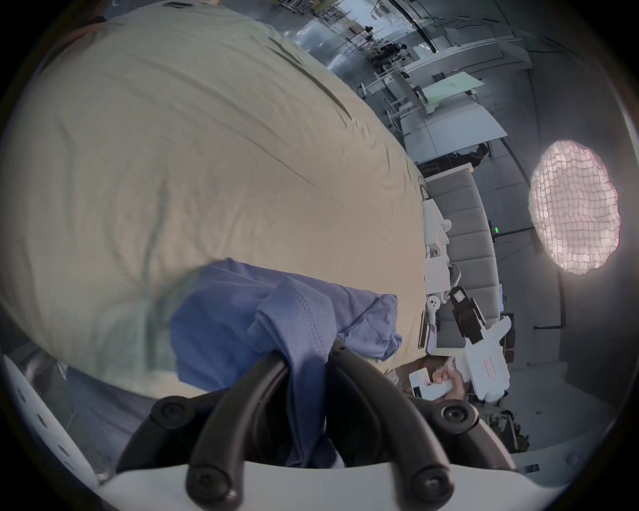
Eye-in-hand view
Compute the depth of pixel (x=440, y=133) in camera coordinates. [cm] 230.8 cm
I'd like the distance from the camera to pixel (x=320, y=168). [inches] 15.2 in
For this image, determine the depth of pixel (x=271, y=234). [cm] 27.7 cm
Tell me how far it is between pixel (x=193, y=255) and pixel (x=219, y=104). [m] 0.269 m
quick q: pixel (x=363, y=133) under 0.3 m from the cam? no
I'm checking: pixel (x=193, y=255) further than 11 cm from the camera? yes
